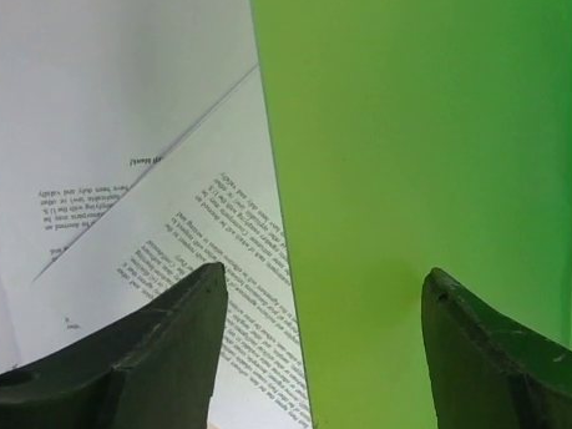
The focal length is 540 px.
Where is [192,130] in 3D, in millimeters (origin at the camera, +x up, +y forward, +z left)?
(41, 267, 45)

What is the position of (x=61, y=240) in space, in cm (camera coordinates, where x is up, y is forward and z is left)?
(-1.3, 27.9, 11.3)

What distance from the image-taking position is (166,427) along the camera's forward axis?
98 millimetres

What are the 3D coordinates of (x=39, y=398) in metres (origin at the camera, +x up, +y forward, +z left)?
(-0.021, 0.062, 0.028)

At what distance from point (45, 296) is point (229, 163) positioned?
11.9 cm

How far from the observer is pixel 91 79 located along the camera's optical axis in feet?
0.842

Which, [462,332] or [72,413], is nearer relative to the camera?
[72,413]

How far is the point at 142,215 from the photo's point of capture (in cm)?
27.8

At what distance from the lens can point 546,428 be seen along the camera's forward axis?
63 millimetres

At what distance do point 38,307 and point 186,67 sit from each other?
0.483ft

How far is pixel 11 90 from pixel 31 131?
2.0 centimetres

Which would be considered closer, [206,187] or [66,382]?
[66,382]

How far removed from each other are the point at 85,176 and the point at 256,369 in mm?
141

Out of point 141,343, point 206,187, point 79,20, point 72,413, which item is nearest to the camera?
point 72,413

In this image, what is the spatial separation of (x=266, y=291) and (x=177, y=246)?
5.4 cm

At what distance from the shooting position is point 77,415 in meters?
0.065

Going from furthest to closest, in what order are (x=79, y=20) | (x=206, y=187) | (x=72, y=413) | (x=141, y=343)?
(x=206, y=187), (x=79, y=20), (x=141, y=343), (x=72, y=413)

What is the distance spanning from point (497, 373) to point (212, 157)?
0.689 ft

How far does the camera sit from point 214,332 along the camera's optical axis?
0.459ft

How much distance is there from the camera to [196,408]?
0.395 feet

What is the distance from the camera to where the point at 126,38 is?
0.827 ft

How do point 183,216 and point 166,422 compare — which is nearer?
point 166,422

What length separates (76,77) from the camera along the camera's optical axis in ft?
0.840
